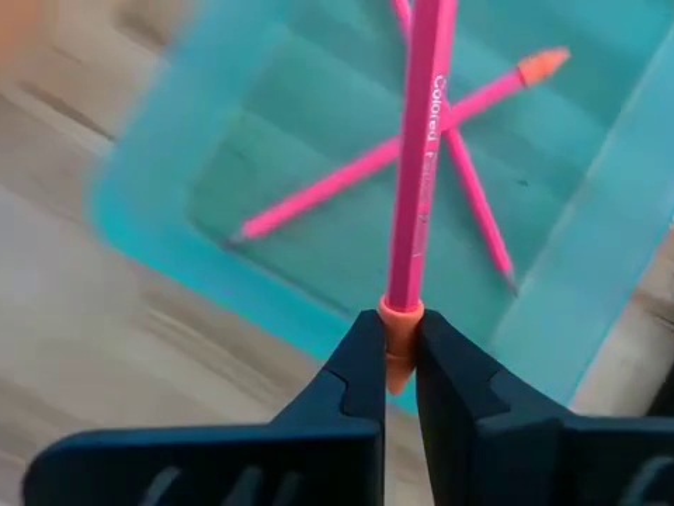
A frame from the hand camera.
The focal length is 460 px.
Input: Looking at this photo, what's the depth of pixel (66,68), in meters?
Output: 0.222 meters.
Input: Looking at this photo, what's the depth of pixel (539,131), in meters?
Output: 0.229 meters.
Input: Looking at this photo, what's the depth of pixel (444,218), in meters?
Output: 0.230 meters.
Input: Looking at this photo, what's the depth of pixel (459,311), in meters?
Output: 0.232 meters.
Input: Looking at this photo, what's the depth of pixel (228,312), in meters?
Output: 0.228 meters.
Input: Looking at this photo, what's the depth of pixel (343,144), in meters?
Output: 0.227 meters.
